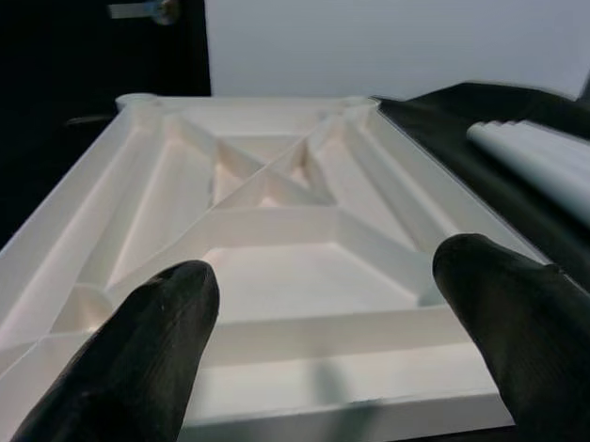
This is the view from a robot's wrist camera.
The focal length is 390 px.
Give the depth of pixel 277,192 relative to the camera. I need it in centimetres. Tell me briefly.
Maybe 37.0 cm.
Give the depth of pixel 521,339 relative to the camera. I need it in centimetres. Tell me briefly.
Maybe 7.2 cm.
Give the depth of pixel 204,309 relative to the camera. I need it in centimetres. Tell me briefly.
Maybe 9.1 cm.
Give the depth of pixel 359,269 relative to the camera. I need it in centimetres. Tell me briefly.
Maybe 29.3 cm.
